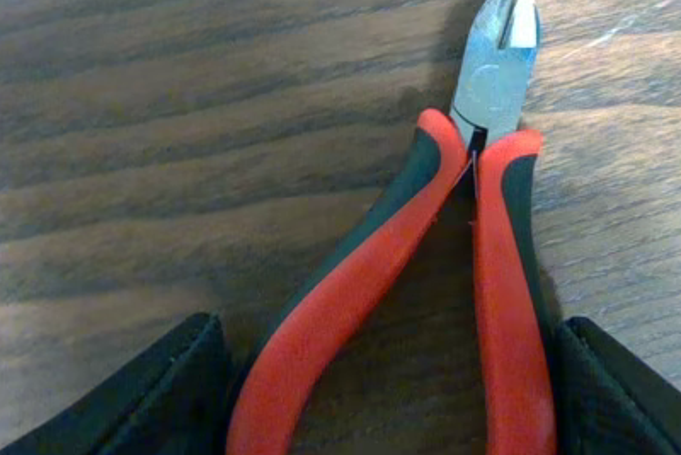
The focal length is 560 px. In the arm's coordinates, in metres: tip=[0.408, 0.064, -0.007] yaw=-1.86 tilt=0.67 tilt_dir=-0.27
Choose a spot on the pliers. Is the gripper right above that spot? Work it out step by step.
Pliers: pixel (463, 140)
Spot straight below the gripper: (389, 343)
Error right in the image ≈ 0.013 m
Error up in the image ≈ 0.036 m
Image right, in the arm's axes = (cos(yaw), sin(yaw)) = (cos(-1.86), sin(-1.86)) = (-0.285, -0.958)
Image up, in the arm's axes = (-sin(yaw), cos(yaw)) = (0.958, -0.285)
Move = error right * image right + error up * image up = 0.013 * (-0.285, -0.958) + 0.036 * (0.958, -0.285) = (0.031, -0.023) m
Goal = tip + move = (0.408, 0.064) + (0.031, -0.023) = (0.439, 0.041) m
Length of the move = sqrt(0.031^2 + (-0.023)^2) = 0.039 m
Lined up (within 0.02 m)? 0.039 >= 0.02, so no
